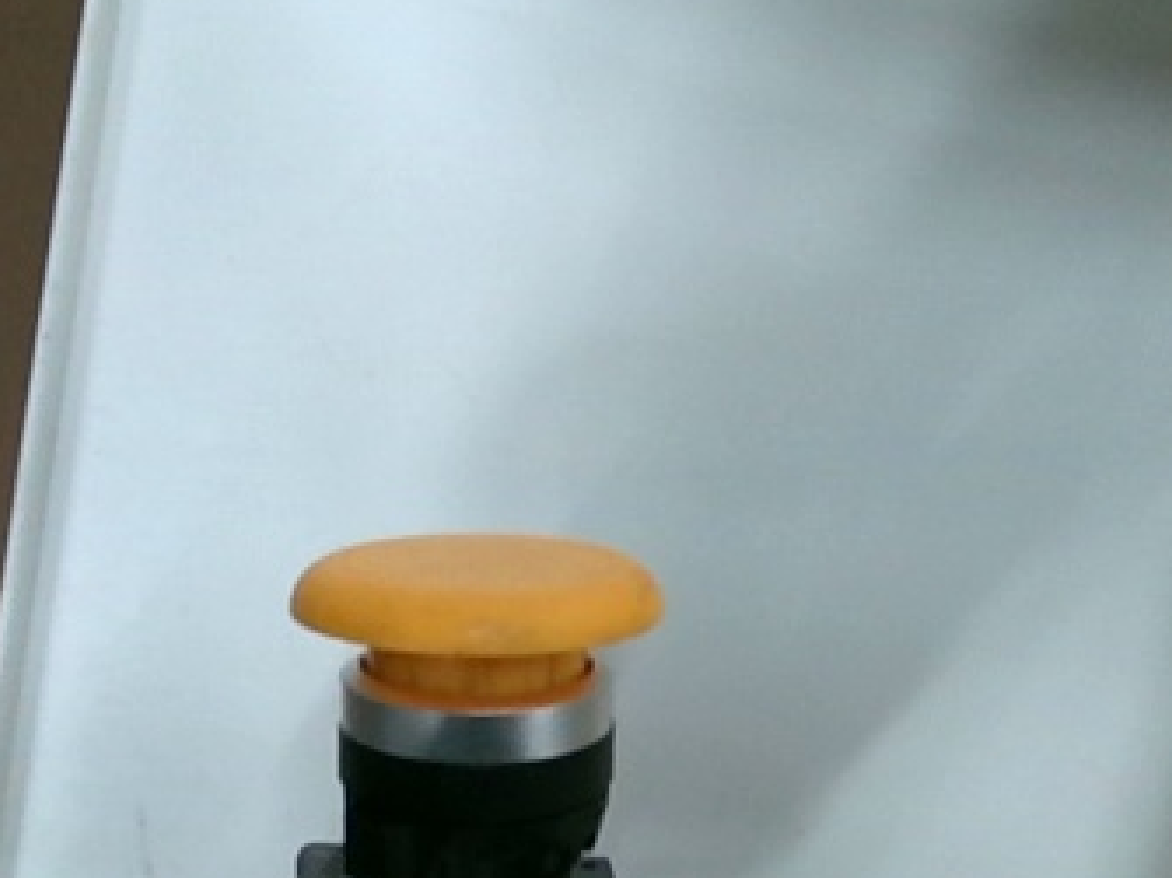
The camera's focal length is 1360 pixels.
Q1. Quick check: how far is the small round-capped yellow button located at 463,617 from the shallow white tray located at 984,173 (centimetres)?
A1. 10.2

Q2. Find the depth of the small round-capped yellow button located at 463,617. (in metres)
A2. 0.135

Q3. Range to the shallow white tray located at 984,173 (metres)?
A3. 0.186

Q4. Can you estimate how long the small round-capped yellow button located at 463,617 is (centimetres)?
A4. 3.7

